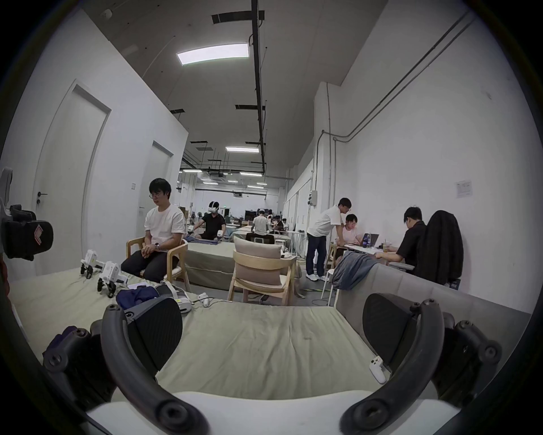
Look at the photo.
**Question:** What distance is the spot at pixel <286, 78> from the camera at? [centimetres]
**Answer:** Its depth is about 361.5 centimetres.

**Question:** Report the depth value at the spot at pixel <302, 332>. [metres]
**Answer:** Depth: 0.650 metres.

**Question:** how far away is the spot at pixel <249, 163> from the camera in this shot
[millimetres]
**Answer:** It's about 8397 millimetres away.

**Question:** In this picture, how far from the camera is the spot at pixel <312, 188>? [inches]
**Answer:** Roughly 169.3 inches from the viewpoint.

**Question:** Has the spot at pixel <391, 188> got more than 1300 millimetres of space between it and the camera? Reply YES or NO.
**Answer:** YES

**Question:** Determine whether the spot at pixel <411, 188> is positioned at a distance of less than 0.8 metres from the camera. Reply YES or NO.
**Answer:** NO

